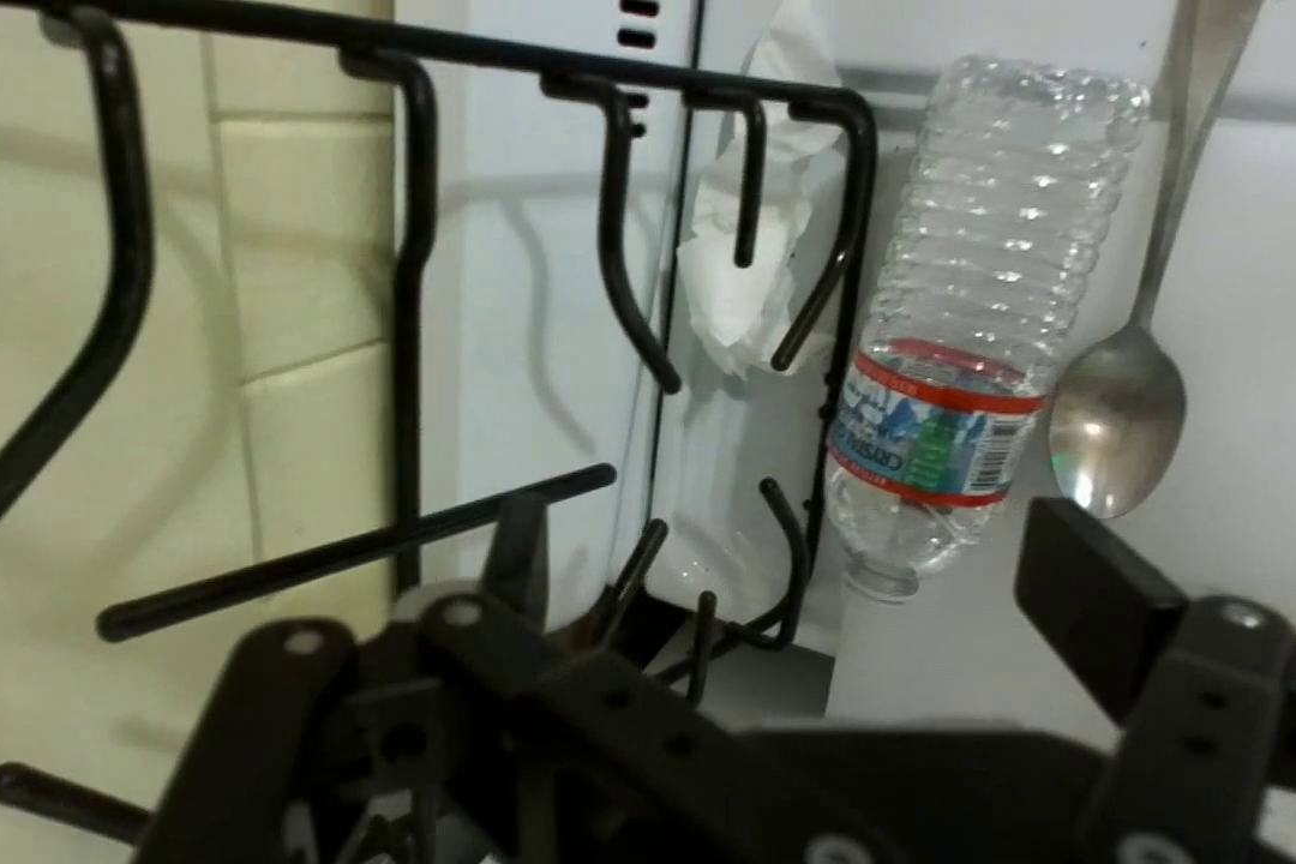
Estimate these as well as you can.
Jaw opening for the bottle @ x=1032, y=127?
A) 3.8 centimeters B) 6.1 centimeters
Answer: B
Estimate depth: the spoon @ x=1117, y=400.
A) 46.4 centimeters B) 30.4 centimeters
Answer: B
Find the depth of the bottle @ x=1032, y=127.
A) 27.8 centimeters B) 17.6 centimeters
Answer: A
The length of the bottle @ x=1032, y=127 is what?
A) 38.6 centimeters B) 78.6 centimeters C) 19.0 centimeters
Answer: C
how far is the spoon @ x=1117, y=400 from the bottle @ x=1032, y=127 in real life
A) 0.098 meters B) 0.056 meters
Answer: A
